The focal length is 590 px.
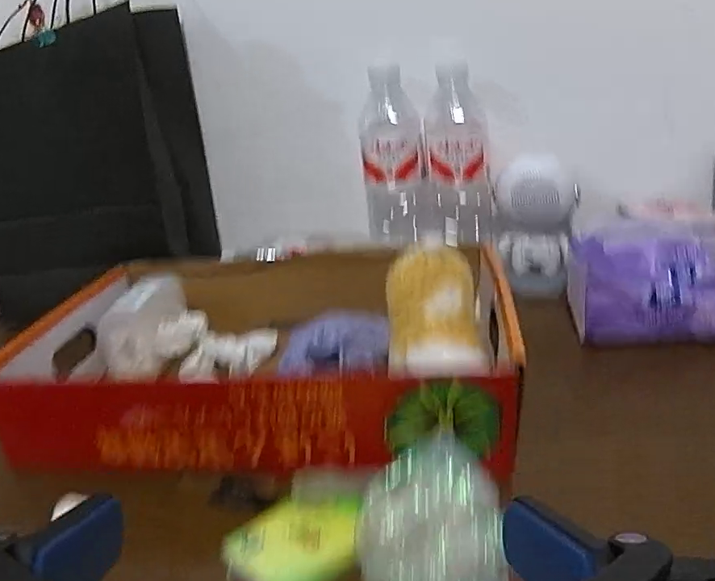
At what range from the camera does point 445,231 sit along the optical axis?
59.8 centimetres

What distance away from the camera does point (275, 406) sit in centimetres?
29.8

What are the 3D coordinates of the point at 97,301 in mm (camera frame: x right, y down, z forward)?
(-220, 6, 477)

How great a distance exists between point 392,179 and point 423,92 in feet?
0.347

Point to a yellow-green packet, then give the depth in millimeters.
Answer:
[294, 549], 241 millimeters

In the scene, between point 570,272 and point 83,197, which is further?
point 83,197

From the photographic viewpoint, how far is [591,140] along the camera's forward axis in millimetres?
590

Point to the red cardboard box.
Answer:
(234, 432)

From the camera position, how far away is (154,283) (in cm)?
48.0

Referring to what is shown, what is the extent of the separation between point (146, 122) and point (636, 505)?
50.4 centimetres

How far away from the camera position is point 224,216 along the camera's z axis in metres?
0.679

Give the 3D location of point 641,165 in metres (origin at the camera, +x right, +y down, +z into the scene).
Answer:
(0.306, -0.140, 0.587)

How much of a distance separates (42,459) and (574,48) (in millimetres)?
603

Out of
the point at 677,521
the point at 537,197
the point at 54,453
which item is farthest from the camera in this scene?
the point at 537,197

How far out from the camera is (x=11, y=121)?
558 mm

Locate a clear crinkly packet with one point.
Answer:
[432,545]

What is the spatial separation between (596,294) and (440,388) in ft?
0.715

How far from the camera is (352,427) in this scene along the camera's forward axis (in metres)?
0.297

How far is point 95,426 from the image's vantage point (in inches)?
12.53

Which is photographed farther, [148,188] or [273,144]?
[273,144]

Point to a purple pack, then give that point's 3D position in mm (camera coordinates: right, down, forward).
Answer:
[654,286], at (234, -8, 434)
